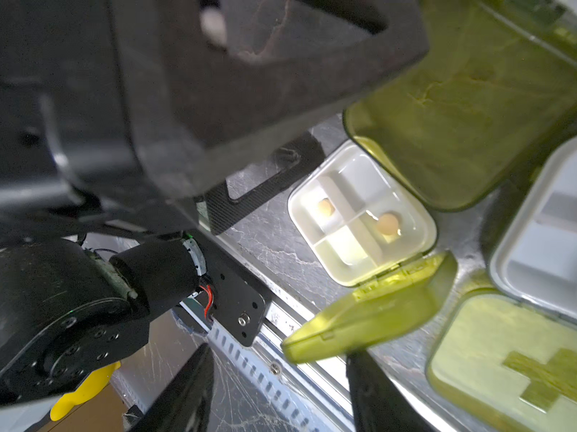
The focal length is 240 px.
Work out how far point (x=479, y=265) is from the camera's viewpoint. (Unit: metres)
0.126 metres
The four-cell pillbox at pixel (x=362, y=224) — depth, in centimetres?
13.8 centimetres
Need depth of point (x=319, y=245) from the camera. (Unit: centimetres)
15.1 centimetres
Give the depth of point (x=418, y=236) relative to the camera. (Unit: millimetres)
130 millimetres
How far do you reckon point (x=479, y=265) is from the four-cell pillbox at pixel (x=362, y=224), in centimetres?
6.1 centimetres
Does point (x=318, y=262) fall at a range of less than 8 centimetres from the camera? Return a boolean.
false
